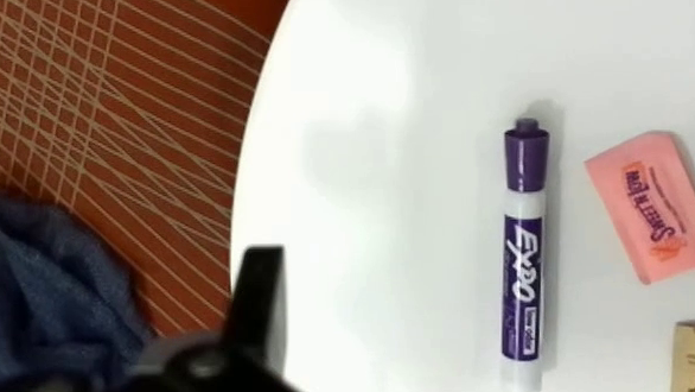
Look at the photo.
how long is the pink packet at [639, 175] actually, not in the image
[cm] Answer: 6.1
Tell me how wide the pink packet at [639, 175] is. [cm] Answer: 3.5
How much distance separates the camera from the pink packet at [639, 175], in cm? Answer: 35.6
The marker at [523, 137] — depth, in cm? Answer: 34.6
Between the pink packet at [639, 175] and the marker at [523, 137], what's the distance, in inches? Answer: 2.1
